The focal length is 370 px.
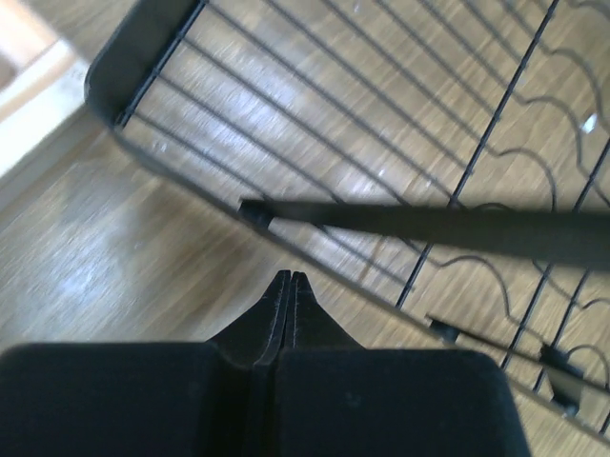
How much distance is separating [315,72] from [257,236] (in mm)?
87

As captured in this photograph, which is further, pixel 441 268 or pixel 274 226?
pixel 441 268

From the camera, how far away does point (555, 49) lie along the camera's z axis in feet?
0.808

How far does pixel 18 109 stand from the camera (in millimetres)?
102

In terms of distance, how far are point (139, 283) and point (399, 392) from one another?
0.524 ft

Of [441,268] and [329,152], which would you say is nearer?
[329,152]

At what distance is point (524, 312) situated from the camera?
25.9 centimetres

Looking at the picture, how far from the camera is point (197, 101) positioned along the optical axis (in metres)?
0.167

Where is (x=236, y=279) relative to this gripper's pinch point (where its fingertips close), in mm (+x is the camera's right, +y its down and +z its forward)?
(-28, 4, 34)

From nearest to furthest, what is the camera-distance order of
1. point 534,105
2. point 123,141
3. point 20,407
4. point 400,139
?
point 20,407 < point 123,141 < point 400,139 < point 534,105

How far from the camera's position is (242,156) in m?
0.178

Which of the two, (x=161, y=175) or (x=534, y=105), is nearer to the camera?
(x=161, y=175)

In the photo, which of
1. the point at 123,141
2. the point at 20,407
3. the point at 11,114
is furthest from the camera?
the point at 123,141

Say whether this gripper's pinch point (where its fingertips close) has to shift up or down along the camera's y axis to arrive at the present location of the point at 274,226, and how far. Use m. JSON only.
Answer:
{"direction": "up", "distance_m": 0.022}

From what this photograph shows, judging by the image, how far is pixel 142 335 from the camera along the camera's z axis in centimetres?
17.0

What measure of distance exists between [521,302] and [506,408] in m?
0.264

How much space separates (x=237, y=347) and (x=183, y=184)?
0.112m

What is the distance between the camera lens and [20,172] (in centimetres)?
11.4

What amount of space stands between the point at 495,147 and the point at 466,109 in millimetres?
32

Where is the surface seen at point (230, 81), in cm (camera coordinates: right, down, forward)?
(-3.6, -7.1, 17.3)

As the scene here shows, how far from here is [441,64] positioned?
0.703 ft

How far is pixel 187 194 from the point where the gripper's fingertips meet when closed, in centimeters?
6.5

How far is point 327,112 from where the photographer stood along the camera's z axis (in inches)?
7.55

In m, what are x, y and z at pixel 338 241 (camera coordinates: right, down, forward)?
(0.017, 0.004, 0.201)

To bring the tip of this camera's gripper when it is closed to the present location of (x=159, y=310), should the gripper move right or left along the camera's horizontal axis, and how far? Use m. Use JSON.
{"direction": "left", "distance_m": 0.062}

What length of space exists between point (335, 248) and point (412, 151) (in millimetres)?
72

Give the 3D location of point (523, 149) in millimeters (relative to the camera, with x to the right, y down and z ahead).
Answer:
(143, -56, 244)
